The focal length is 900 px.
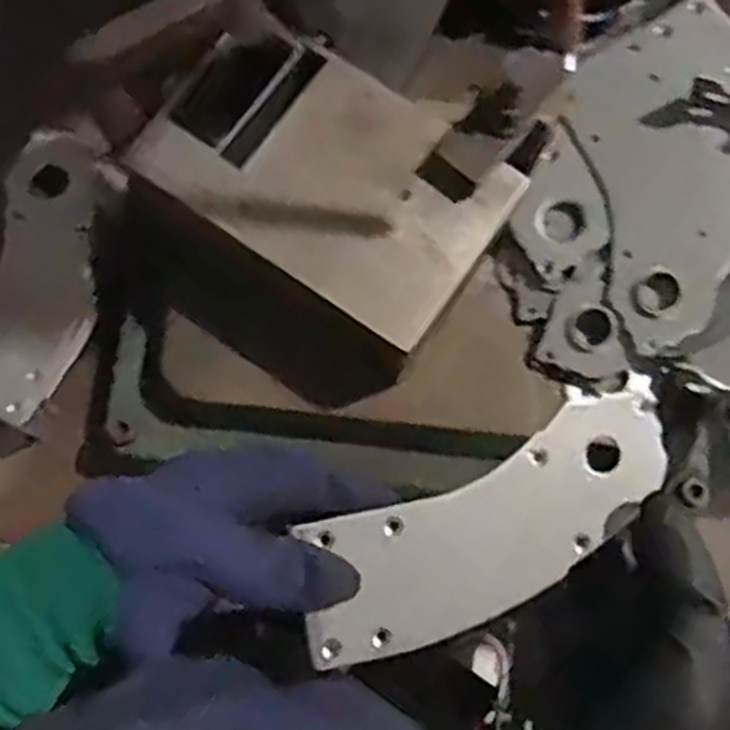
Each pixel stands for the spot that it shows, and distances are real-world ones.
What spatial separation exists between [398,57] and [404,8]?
0.105 ft

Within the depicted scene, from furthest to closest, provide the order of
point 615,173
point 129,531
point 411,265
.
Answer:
point 615,173
point 411,265
point 129,531

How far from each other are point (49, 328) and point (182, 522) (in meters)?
0.238

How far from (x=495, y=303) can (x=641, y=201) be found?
10.0 centimetres

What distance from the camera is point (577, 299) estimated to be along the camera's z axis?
517 mm

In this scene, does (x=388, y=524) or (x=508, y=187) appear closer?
(x=388, y=524)

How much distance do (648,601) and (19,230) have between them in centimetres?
41.5

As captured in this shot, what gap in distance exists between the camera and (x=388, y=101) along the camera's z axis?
0.480 metres

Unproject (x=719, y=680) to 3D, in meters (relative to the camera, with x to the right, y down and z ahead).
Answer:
(0.134, 0.120, 0.345)

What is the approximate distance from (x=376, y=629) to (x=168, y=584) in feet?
0.302

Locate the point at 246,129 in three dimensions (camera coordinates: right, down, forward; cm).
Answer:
(-6.4, -12.7, 48.6)

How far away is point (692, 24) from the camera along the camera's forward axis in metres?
0.515

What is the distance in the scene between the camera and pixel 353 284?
466mm

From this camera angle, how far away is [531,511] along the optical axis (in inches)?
15.37

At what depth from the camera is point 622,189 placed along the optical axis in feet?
1.680

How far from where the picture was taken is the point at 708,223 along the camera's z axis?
1.632ft

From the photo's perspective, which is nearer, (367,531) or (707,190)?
(367,531)

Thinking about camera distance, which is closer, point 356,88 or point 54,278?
point 356,88

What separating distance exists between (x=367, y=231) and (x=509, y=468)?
151 mm

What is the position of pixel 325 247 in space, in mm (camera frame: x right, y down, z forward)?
(-21, -61, 469)

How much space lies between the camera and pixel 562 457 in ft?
1.291

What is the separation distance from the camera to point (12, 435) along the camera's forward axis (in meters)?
0.586

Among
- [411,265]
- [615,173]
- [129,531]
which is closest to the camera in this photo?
[129,531]
